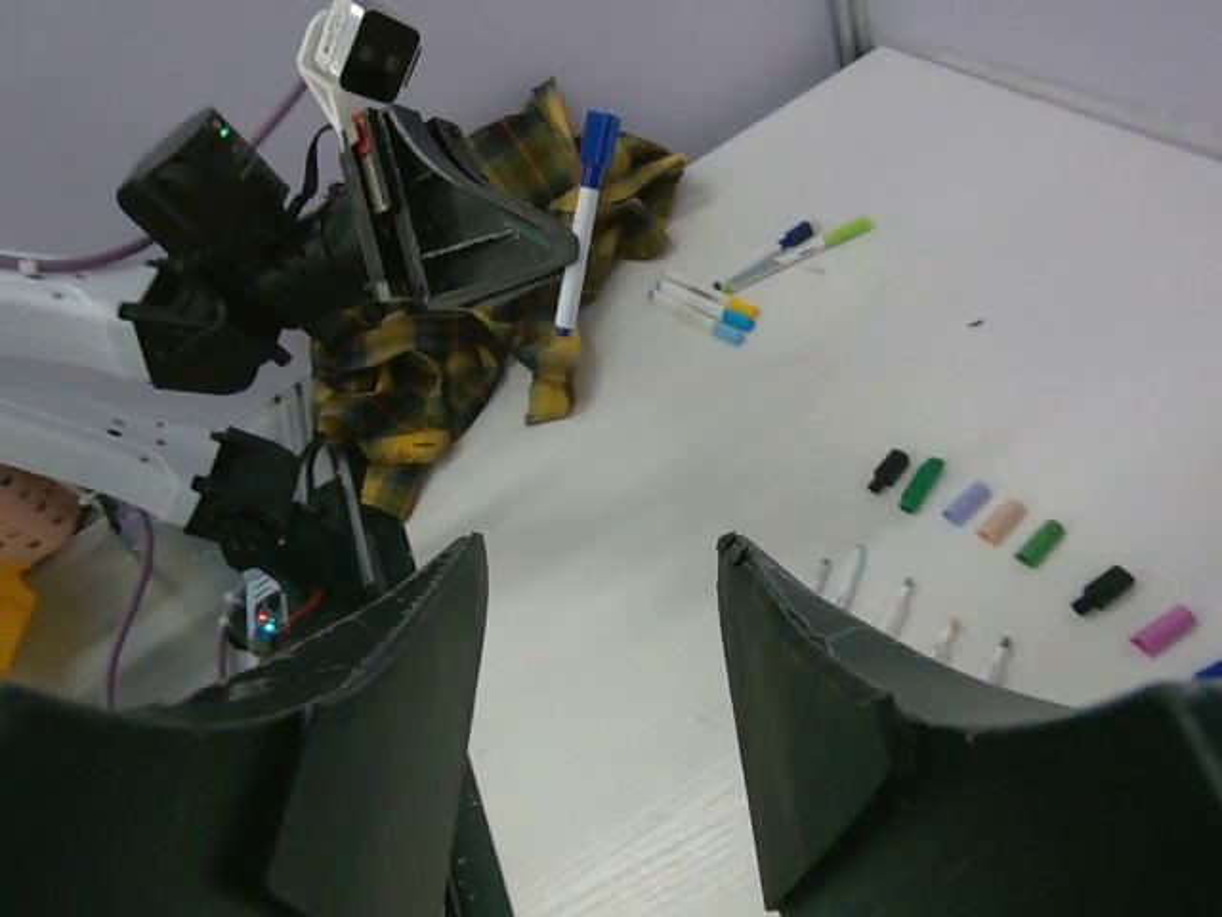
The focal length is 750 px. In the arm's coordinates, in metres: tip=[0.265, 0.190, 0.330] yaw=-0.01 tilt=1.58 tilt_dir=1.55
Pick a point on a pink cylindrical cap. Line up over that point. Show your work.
Pink cylindrical cap: pixel (1173, 625)
Spot straight below the gripper: (833, 867)
Gap right in the image ~ 0.193 m
Gap up in the image ~ 0.094 m
Image right, in the arm's axes = (cos(yaw), sin(yaw)) = (cos(-0.01), sin(-0.01)) = (1.000, -0.010)
Image up, in the arm's axes = (-sin(yaw), cos(yaw)) = (0.010, 1.000)
Move = gap right * image right + gap up * image up = 0.193 * (1.000, -0.010) + 0.094 * (0.010, 1.000) = (0.194, 0.092) m
Target = tip + move = (0.265, 0.190) + (0.194, 0.092) = (0.459, 0.282) m
Length of the move = sqrt(0.194**2 + 0.092**2) = 0.215 m
Already lined up (within 0.02 m)? 0.215 >= 0.02, so no
